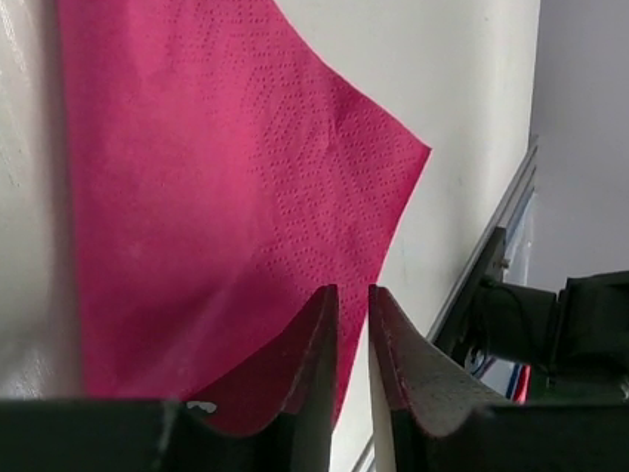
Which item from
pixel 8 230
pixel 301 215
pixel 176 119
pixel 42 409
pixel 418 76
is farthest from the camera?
pixel 418 76

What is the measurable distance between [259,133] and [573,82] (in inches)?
22.50

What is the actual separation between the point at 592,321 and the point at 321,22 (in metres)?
0.320

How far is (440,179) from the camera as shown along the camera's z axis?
0.354 metres

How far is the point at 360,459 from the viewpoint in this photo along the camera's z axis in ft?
0.982

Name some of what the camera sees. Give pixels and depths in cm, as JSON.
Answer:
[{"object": "napkin", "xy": [206, 164], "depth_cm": 14.6}]

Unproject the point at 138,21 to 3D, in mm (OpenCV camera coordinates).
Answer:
(-35, -43, 118)

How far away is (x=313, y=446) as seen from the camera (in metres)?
0.092

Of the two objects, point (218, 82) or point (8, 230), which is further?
point (218, 82)

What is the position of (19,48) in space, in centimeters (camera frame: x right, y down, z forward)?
(-5.0, -3.2, 10.3)

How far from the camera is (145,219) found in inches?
5.21

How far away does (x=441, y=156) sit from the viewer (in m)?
0.344

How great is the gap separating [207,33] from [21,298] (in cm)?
7.2

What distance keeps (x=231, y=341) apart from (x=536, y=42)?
0.553 metres

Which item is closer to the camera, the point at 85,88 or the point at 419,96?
the point at 85,88

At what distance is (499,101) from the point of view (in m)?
0.469

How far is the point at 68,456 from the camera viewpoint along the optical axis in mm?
33

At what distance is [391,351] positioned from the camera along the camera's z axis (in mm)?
99
